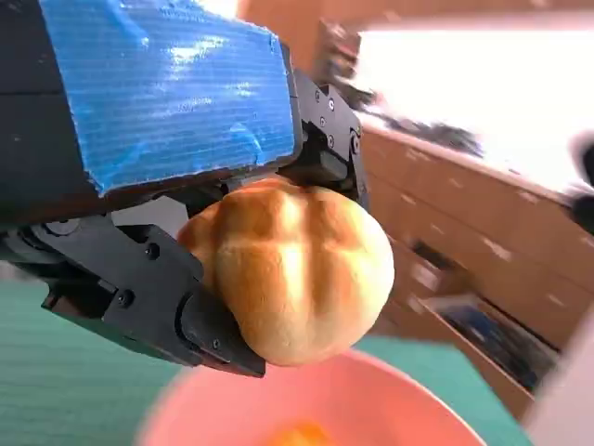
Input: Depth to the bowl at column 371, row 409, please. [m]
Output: 0.275m, roughly.
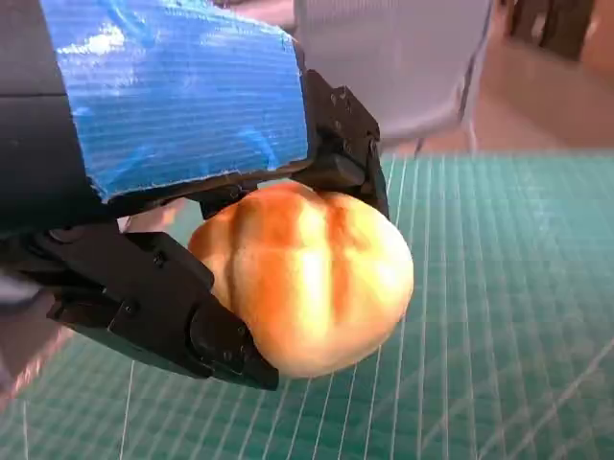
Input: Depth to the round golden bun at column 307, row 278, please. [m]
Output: 0.103m, roughly.
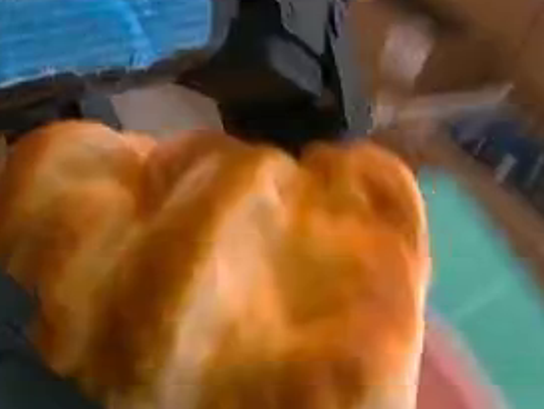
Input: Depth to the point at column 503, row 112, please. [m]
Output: 1.767m, roughly.
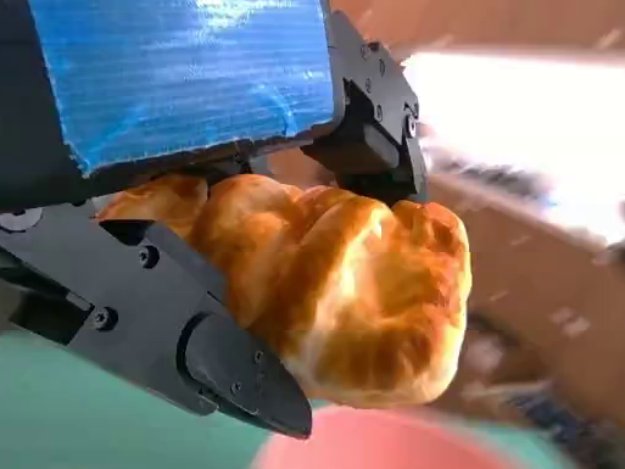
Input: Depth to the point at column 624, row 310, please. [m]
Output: 1.530m, roughly.
